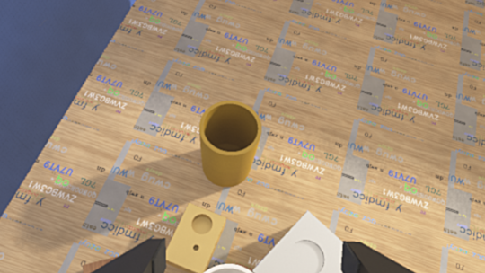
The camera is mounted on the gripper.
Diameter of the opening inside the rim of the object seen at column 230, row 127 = 0.07 metres
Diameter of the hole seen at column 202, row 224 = 0.03 metres
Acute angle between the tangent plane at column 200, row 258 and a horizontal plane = 0°
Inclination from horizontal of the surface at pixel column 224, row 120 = 89°
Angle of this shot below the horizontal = 62°
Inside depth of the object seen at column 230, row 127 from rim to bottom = 0.11 metres
